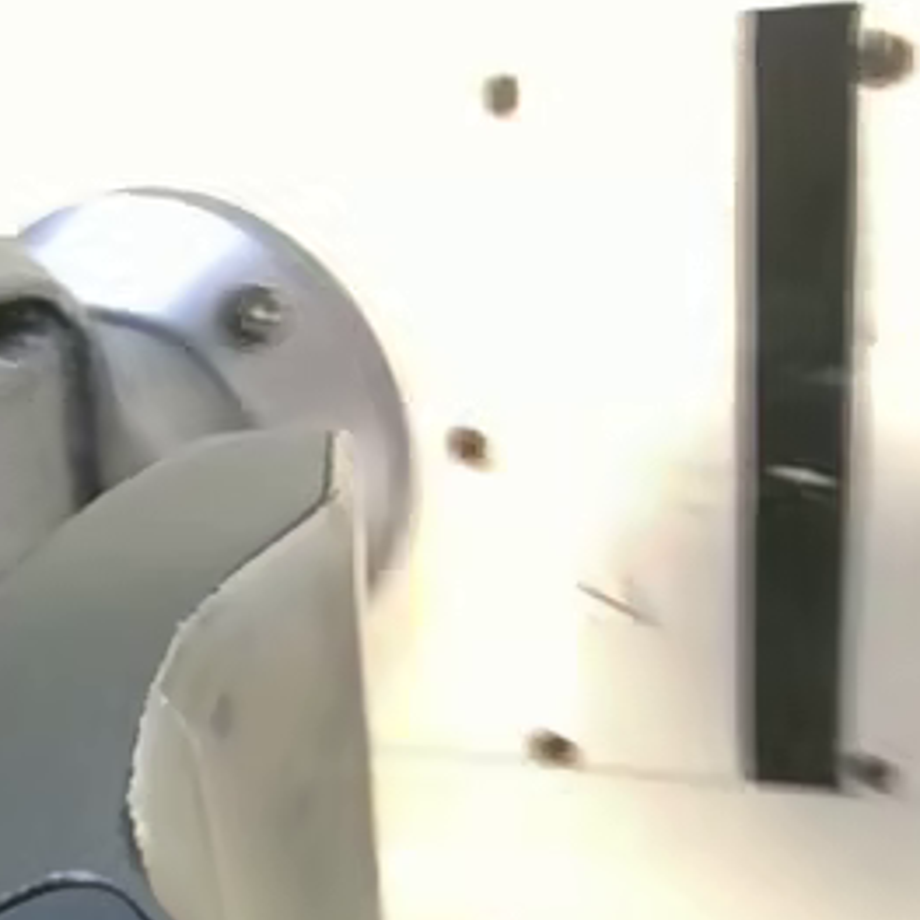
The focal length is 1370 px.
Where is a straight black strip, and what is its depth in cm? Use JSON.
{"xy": [799, 54], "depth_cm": 22.3}
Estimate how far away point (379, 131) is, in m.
0.251
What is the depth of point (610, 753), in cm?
29.1
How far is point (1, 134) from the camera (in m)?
0.277
